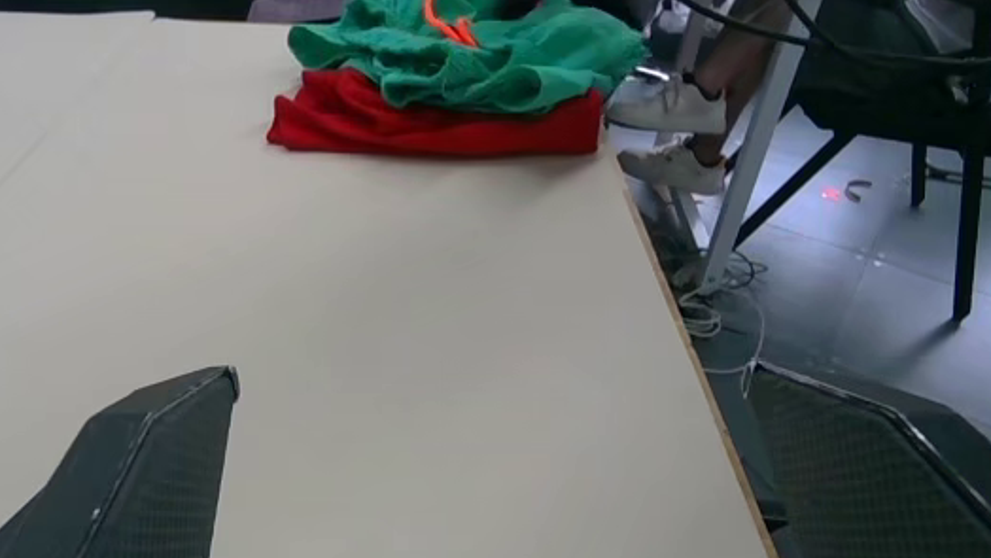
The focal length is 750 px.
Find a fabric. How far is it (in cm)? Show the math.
Position in the image: (337, 112)
Edge pixels: (277, 108), (601, 121)
Span in pixels = √((601 - 277)² + (121 - 108)²) = 324 px
Physical span ≈ 21.9 cm
Distance from the camera = focal length · physical span / span in pixels = 750 · 21.9 / 324 = 50.7 cm
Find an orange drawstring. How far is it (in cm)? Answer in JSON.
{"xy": [458, 31], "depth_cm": 51.6}
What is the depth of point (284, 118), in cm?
51.5
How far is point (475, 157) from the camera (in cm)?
50.1
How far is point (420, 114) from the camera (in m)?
0.490
